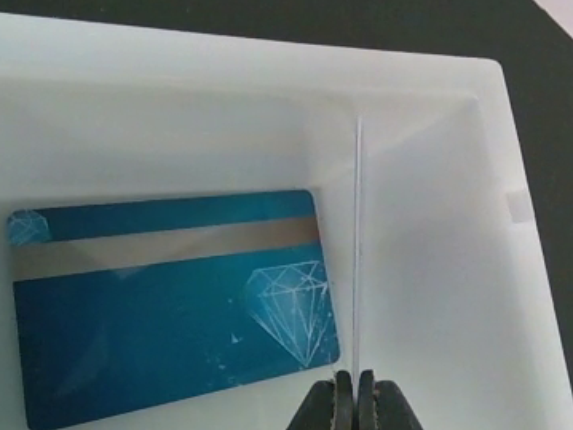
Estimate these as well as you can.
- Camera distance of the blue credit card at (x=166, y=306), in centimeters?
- I'd say 16.8 centimeters.
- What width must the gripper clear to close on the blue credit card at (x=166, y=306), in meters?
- My estimate is 0.053 meters.
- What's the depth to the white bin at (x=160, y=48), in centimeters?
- The depth is 10.5 centimeters.
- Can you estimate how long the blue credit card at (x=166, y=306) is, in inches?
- around 3.3 inches
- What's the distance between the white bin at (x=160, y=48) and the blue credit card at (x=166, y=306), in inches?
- Roughly 3.3 inches.
